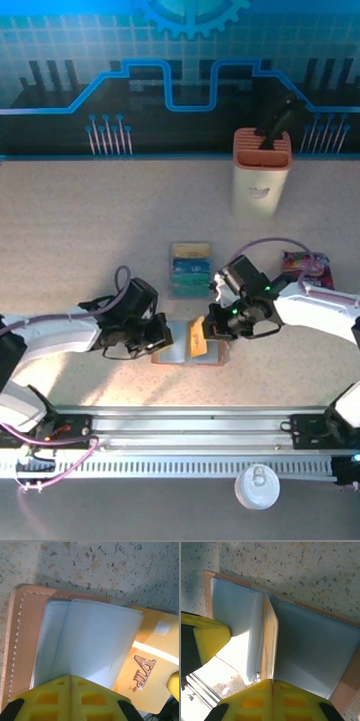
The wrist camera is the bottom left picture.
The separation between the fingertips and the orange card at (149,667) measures 6.3 centimeters.
